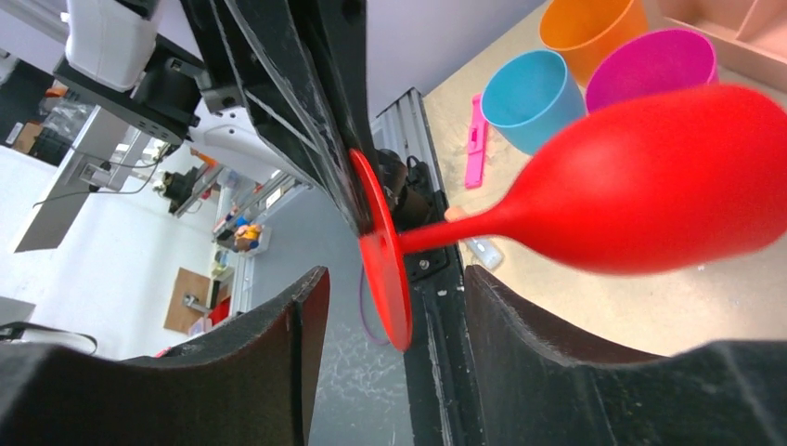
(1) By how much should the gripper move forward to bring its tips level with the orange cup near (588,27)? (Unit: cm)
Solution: About 32.1 cm.
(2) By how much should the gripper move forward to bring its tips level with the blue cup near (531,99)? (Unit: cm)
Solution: About 27.9 cm.
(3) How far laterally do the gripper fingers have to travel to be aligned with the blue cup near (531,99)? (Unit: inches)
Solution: From here, 5.3 in right.
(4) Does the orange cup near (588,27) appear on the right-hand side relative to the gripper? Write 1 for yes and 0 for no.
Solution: 1
